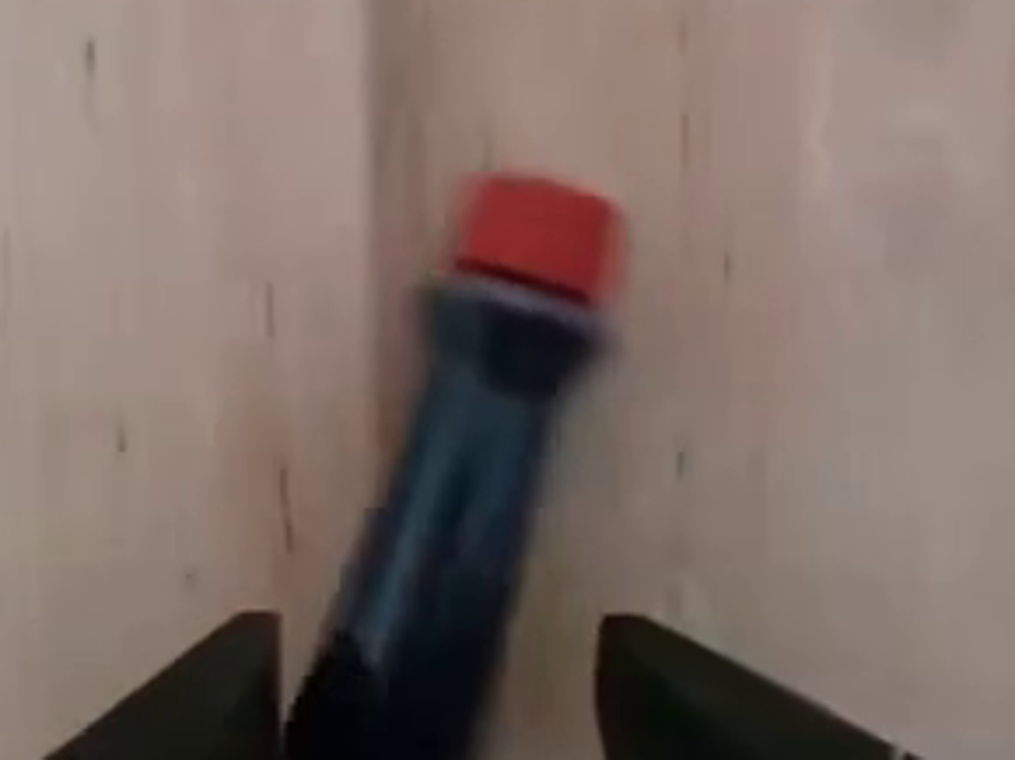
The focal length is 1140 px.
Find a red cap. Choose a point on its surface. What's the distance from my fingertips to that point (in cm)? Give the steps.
Where the fingertips would meet: pixel (446, 673), depth: about 11.0 cm
Red cap: pixel (537, 236), depth: about 10.2 cm
Ahead = object depth - fingertip depth = 10.2 - 11.0 = -0.8 cm
Right of the fingertips: about 0.7 cm
Down from the fingertips: about -4.1 cm
Straight-line distance = sqrt(ahead^2 + right^2 + down^2) = sqrt((-0.8)^2 + 0.7^2 + (-4.1)^2) = 4.2 cm
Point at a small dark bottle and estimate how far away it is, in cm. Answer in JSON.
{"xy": [383, 726], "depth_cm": 9.8}
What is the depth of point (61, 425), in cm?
11.7
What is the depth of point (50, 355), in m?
0.117
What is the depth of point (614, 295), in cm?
11.5
